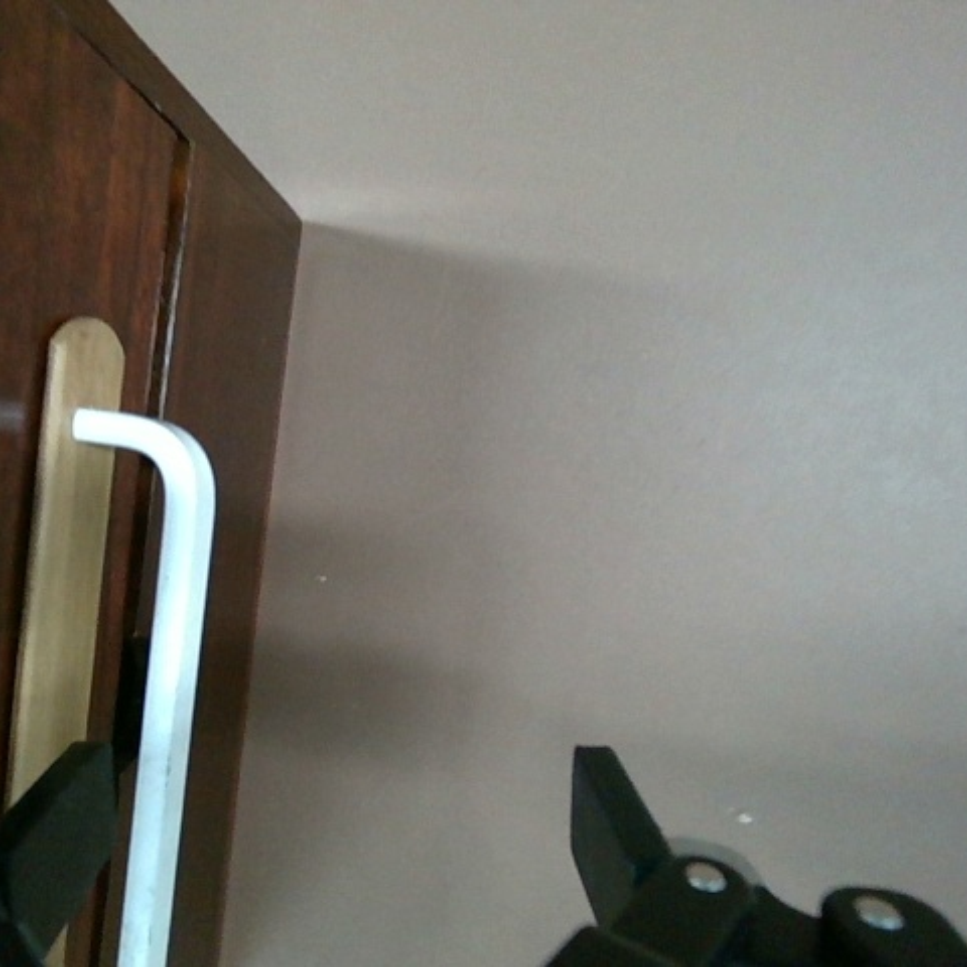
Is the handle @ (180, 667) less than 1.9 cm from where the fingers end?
no

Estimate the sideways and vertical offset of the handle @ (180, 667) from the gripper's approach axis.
3.7 cm left and 2.2 cm up

